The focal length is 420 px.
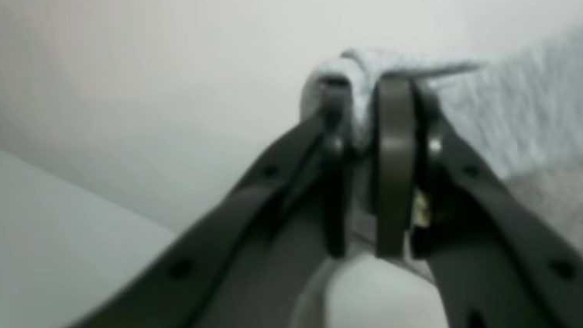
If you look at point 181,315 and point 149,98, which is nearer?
point 181,315

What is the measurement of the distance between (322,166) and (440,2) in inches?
15.46

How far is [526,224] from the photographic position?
0.066m

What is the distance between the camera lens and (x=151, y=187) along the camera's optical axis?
2.190 ft

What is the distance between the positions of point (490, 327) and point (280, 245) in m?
0.041

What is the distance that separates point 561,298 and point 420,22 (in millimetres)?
430

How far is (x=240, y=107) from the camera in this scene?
0.550 metres

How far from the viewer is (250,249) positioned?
0.241 ft

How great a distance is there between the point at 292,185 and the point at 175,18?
449 millimetres

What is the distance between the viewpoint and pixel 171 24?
1.606 ft

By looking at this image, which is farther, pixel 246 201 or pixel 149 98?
pixel 149 98

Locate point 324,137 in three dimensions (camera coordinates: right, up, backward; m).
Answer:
(0.008, 0.006, -0.097)

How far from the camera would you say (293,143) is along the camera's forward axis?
0.319 ft

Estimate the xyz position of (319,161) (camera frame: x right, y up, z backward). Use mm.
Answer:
(6, 1, -93)

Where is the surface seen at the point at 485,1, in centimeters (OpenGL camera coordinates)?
(20.3, 17.2, -40.3)

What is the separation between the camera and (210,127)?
1.896 ft

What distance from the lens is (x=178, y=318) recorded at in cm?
5.9

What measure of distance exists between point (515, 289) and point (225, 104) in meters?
0.512

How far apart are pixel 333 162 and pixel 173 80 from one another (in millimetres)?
479

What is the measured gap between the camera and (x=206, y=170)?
62.9 centimetres
